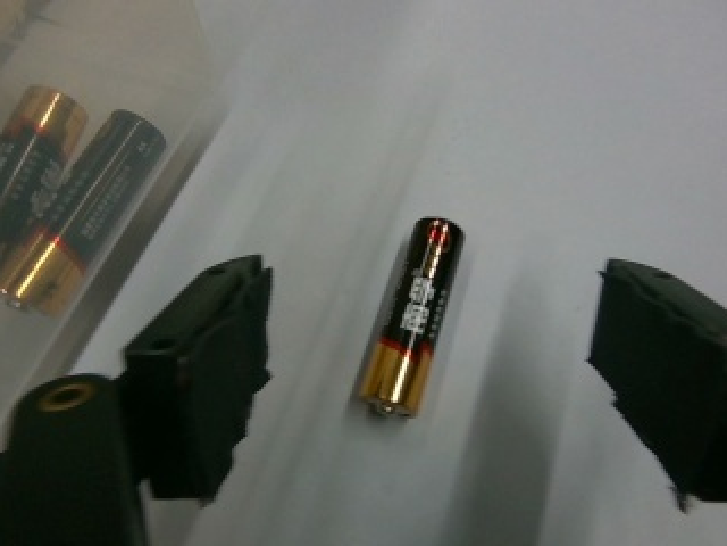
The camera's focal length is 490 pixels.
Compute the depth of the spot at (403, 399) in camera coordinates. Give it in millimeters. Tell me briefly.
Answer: The distance between the lens and the spot at (403, 399) is 110 mm.
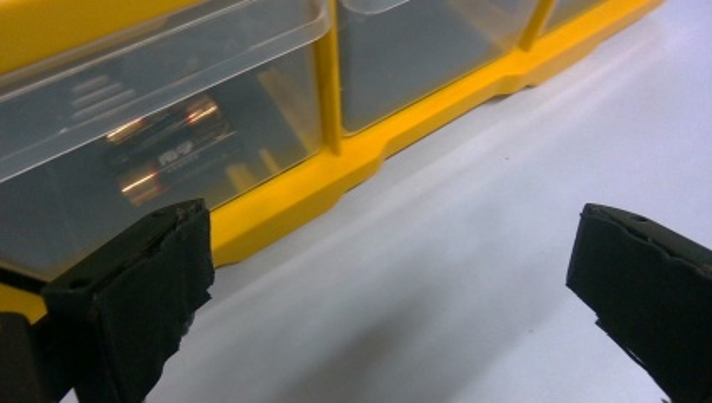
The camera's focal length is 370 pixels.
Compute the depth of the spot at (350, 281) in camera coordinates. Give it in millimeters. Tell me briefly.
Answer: The distance between the lens and the spot at (350, 281) is 158 mm.
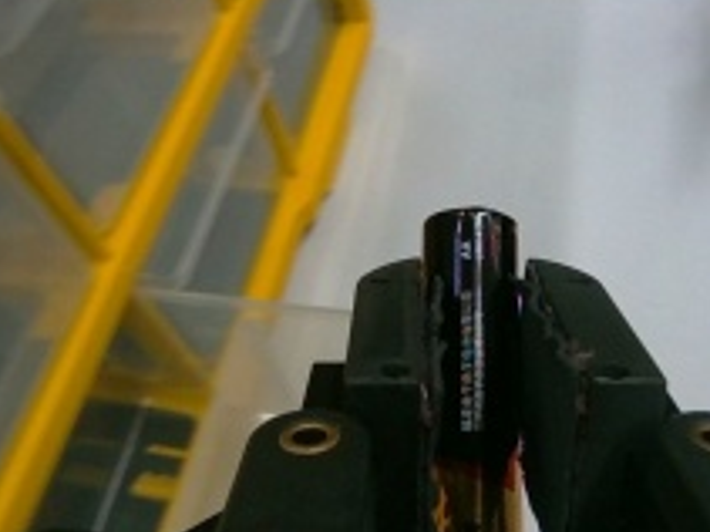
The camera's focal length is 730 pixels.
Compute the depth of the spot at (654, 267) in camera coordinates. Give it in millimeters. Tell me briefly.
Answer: The distance between the lens and the spot at (654, 267) is 327 mm.
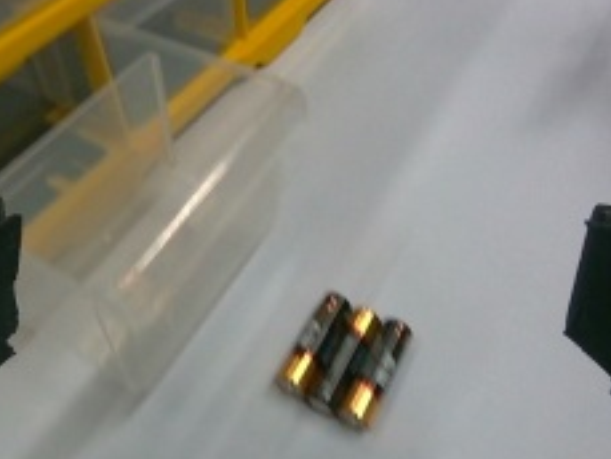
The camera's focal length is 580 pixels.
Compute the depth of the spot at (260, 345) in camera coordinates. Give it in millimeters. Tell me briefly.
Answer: The distance between the lens and the spot at (260, 345) is 268 mm.
